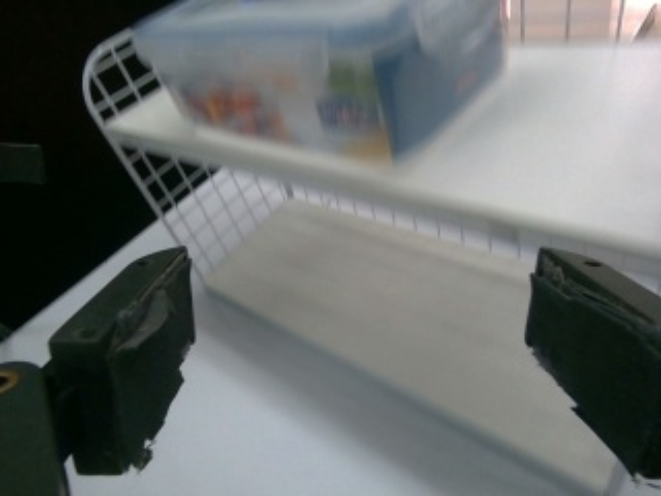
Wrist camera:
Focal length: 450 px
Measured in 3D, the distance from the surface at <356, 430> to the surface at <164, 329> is 11.2 in.
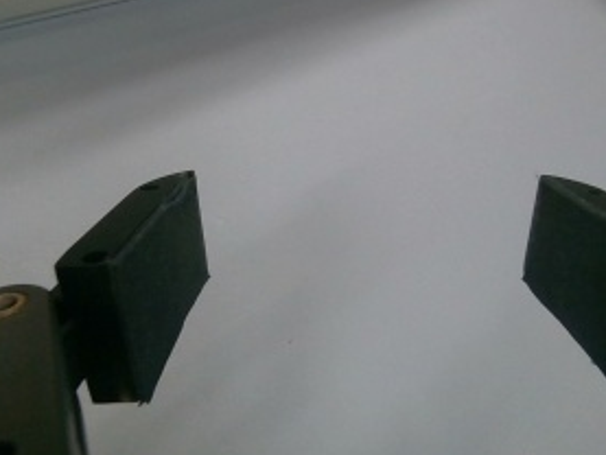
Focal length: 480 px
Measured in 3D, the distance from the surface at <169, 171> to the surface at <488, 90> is 6.8 in.
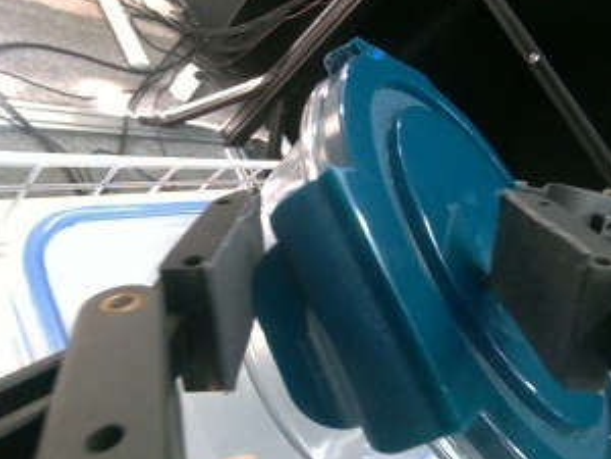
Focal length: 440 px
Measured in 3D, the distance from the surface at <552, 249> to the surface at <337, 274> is 1.7 in.
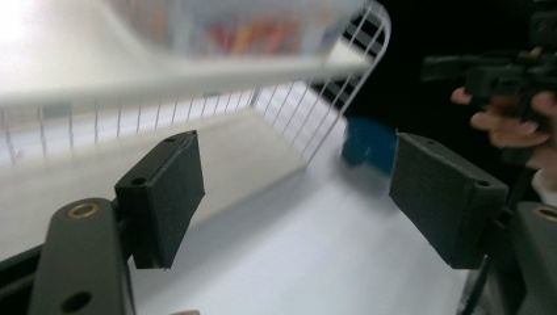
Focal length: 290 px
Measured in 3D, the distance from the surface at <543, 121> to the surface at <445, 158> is 11.8 in.
